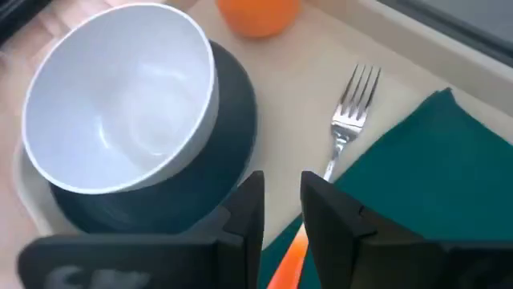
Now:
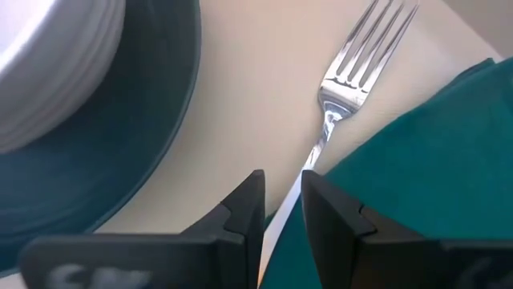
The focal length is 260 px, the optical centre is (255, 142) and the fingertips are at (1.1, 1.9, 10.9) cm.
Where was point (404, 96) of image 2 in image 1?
[387, 123]
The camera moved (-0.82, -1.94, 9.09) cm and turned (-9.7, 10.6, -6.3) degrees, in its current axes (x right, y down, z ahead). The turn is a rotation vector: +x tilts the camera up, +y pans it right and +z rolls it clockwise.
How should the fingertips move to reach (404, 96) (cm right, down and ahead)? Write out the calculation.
Same point in image 1: (387, 123)
Lens distortion: small
With the camera's turn undone = (387, 123) rotated by (9.7, -10.6, 6.3) degrees = (337, 92)
Disparity in x = 337 - 404 = -67 px
Pixels from centre = 337 - 255 = 82 px
Depth = (focal length · move right - pixels from centre · move ahead) / disparity = (260 · (-0.82) - 82 · 9.09) / (-67) = (-213.2 - 745.38) / (-67) = -958.58 / (-67) = 14.3 cm
Right of the camera = (x - centre x) · depth / focal length = (404 - 255) · 14.3 / 260 = 8.2 cm
Down from the camera = (y - centre y) · depth / focal length = (96 - 142) · 14.3 / 260 = -2.5 cm
Offset = (right, down, depth) - fingertips = (8.2, -2.5, 14.3) - (1.1, 1.9, 10.9) = (7.1, -4.4, 3.4) cm
Between the fingers? no
